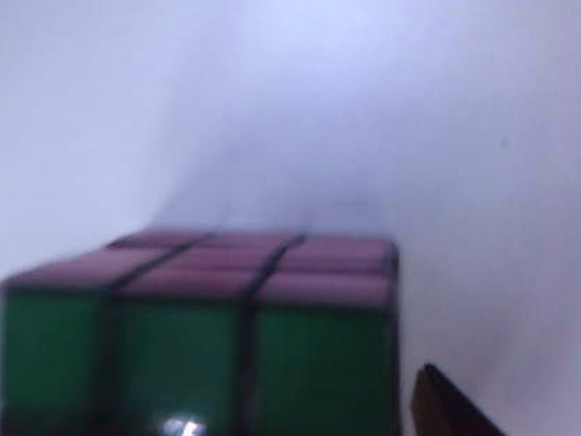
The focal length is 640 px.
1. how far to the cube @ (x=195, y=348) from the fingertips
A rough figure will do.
~2 cm
